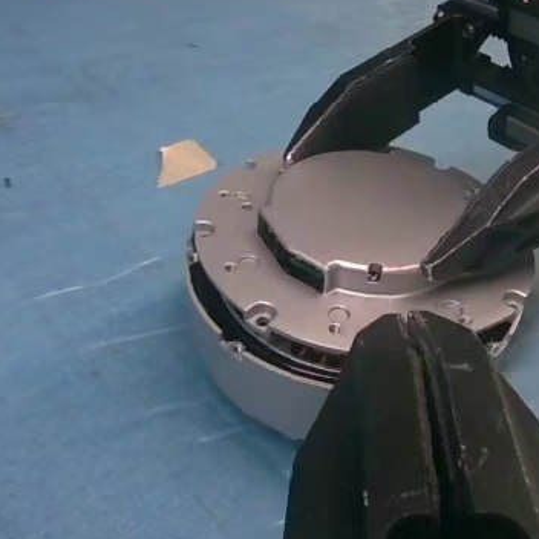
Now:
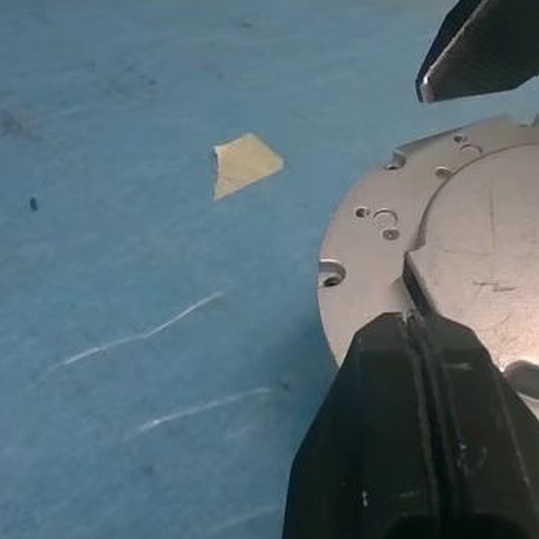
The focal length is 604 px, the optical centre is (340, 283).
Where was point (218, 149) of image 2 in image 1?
[163, 149]
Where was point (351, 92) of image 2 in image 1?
[277, 112]
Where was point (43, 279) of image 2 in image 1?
[16, 238]
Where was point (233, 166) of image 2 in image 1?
[174, 163]
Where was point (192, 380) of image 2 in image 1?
[132, 315]
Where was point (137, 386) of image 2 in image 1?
[89, 317]
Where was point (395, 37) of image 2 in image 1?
[320, 69]
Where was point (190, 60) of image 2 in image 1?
[144, 75]
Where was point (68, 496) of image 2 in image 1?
[34, 388]
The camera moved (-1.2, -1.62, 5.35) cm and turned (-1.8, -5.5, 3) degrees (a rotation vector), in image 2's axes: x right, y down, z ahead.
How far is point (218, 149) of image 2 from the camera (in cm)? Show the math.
In image 1: (163, 149)
Lens distortion: small
With the camera's turn undone = (163, 149) rotated by (1.8, 5.5, -3) degrees = (216, 140)
Parallax in y = 140 − 149 = -9 px, too small to triangulate
Estimated depth ≈ 21.0 cm
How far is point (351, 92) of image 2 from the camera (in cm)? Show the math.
In image 1: (277, 112)
Lens distortion: small
With the camera's turn undone = (277, 112) rotated by (1.8, 5.5, -3) degrees = (325, 94)
Parallax in x = 325 − 351 = -26 px
Pixels from centre = 325 − 340 = -15 px
Depth = (focal length × move right − pixels from centre × move ahead) / parallax = (604 × (-1.2) − (-15) × 5.35) / (-26) = (-724.8 − (-80.25)) / (-26) = -644.55 / (-26) = 24.8 cm
